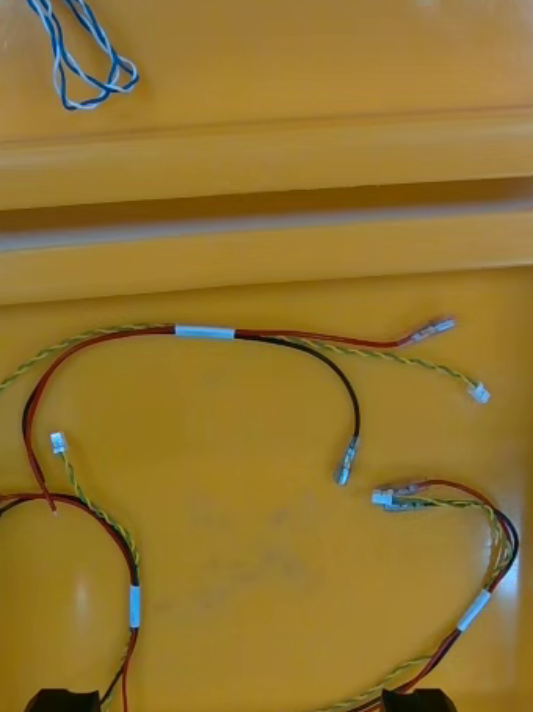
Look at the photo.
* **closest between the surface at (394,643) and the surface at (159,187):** the surface at (159,187)
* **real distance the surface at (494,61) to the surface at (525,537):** 19.5 centimeters
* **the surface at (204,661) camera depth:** 29.3 centimeters
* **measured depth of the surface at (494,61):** 22.0 centimeters
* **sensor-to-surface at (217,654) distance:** 29.2 centimeters
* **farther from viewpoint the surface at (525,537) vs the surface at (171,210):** the surface at (525,537)
